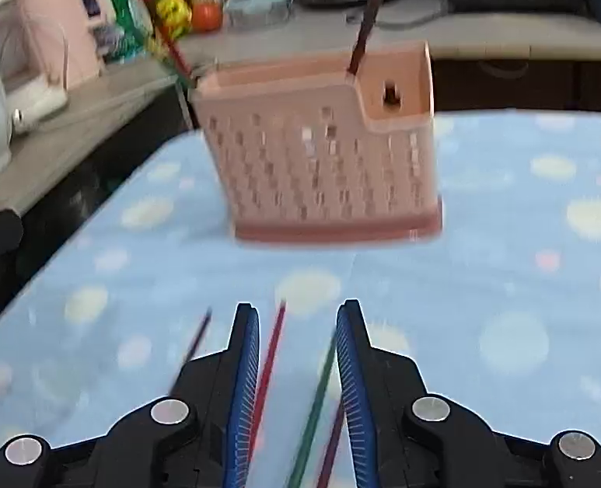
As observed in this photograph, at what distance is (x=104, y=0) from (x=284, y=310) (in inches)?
28.54

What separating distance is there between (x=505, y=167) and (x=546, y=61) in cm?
44.1

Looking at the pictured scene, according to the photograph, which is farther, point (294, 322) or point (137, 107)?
point (137, 107)

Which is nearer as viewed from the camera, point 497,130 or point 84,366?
point 84,366

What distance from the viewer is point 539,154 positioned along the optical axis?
453 millimetres

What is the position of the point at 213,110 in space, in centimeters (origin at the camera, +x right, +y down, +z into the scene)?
(-6.8, -10.3, 36.2)

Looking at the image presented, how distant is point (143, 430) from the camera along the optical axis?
0.073 meters

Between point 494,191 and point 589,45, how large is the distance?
433 millimetres

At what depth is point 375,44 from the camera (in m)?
0.733

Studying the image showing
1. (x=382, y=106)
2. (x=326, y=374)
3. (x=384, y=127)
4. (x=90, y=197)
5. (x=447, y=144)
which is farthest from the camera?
(x=90, y=197)

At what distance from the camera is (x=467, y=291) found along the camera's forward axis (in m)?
0.334

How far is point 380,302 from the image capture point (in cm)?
34.7

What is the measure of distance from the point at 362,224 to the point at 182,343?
0.567 ft

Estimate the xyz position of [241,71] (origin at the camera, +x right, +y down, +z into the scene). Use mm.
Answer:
(-51, -149, 396)

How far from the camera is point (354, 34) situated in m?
0.799

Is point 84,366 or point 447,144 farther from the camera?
point 447,144

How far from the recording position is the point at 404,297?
345 mm

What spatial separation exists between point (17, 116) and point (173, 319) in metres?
0.473

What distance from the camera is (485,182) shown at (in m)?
0.435

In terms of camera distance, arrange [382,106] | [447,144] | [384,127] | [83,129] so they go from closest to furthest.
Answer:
1. [384,127]
2. [382,106]
3. [447,144]
4. [83,129]

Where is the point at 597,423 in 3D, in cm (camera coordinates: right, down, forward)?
(17.0, 10.7, 22.7)

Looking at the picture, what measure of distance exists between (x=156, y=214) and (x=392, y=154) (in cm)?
27.7

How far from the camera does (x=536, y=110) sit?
2.634ft
